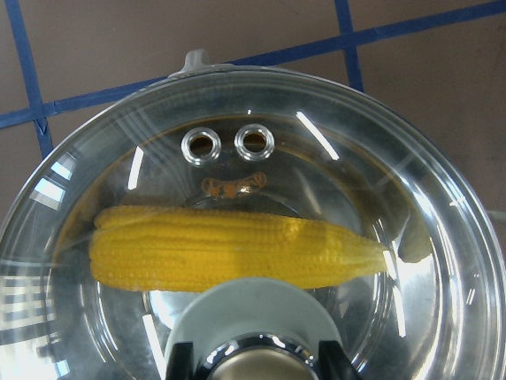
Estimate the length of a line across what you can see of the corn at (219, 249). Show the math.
True size ≈ 16.9 cm
Endpoints: (90, 247), (382, 253)
Size in pixels = sqrt((382 - 90)^2 + (253 - 247)^2) = 292 px
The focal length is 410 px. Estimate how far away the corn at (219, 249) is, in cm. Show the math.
Distance = focal length * true size / size in pixels = 410 * 16.9 / 292 = 23.7 cm
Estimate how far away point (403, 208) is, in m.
0.215
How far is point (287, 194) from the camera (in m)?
0.260
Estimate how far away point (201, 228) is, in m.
0.231
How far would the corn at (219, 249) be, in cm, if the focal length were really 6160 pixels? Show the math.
Distance = focal length * true size / size in pixels = 6160 * 16.9 / 292 = 356.5 cm
